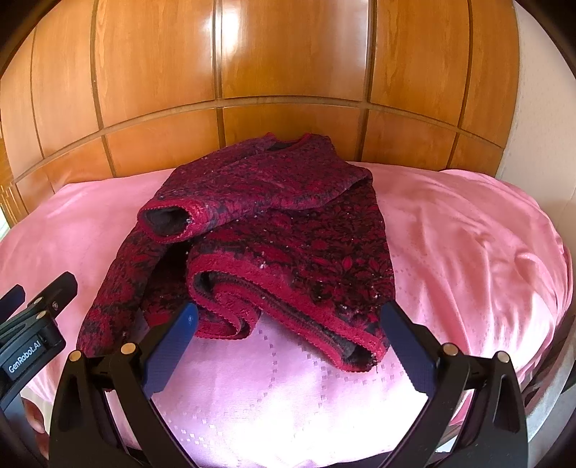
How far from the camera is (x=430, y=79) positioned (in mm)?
413

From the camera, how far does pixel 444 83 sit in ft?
1.35

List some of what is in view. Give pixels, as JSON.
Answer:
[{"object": "pink cover", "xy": [468, 252]}, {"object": "sweater", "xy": [288, 230]}]

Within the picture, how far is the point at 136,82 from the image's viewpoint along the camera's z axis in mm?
371
